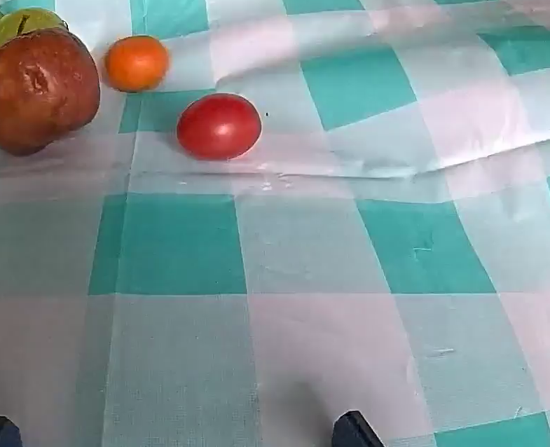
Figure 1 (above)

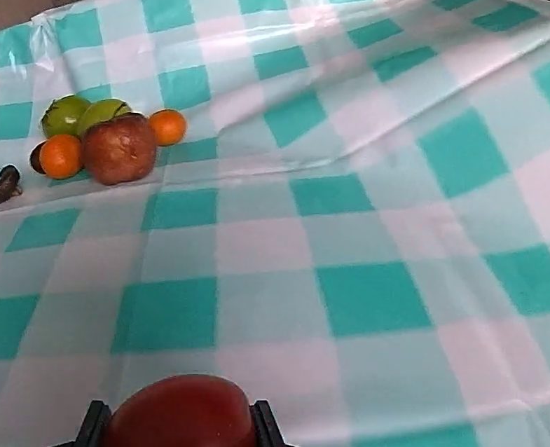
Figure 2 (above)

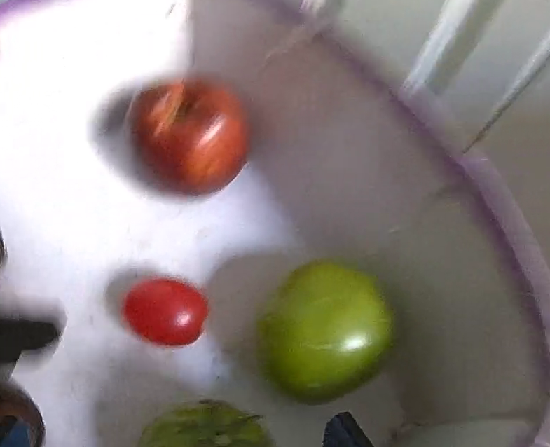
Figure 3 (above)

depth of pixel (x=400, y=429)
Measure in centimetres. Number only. 17.0
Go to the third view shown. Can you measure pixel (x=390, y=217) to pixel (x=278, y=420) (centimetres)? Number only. 10.1
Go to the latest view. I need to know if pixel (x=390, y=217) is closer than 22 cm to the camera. yes
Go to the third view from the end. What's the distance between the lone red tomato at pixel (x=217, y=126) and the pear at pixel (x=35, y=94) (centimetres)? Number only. 8.3
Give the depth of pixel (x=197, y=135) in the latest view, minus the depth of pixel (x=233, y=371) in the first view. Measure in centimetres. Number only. 5.1
